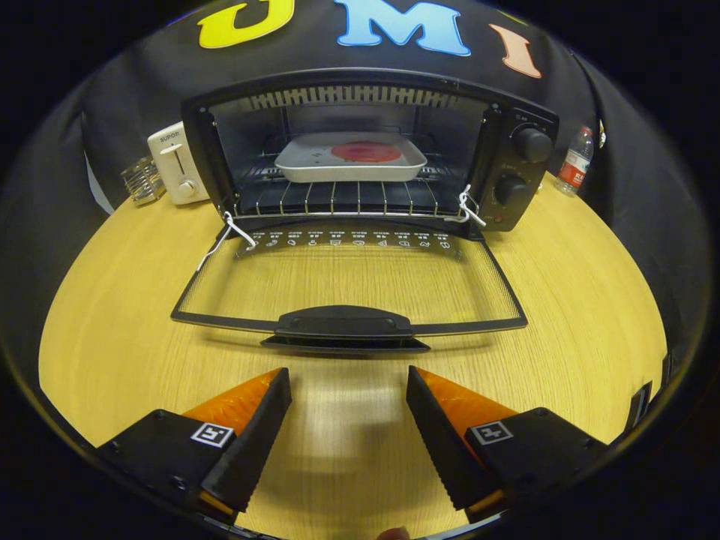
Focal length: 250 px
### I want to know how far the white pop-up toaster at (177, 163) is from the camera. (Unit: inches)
Estimated at 9.5 in.

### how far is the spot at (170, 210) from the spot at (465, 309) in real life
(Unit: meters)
0.442 m or so.

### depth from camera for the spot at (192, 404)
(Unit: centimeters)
Maybe 13.4 cm.

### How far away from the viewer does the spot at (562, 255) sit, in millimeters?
247 mm, roughly.

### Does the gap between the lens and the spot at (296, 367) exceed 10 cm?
Yes

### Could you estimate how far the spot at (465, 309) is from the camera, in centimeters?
Roughly 19.2 cm.

